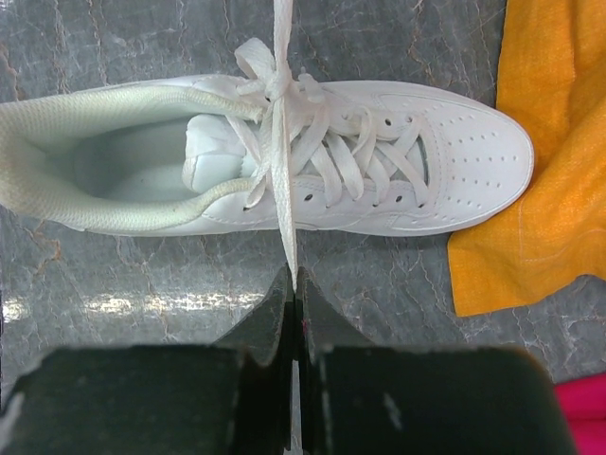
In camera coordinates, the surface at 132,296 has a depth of 25.6 centimetres.
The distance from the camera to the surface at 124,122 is 17.7 centimetres.
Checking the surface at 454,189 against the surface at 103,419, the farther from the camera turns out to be the surface at 454,189.
